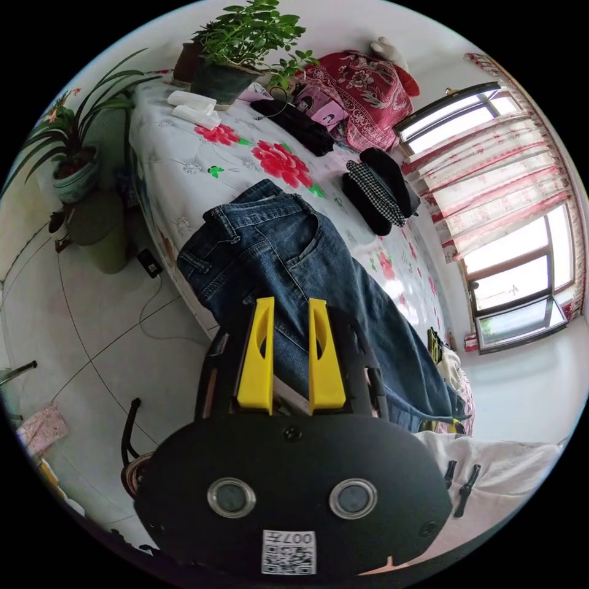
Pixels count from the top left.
- depth to the spot at pixel (432, 210) (mm): 1464
- dark blue jeans position in the image: (288, 245)
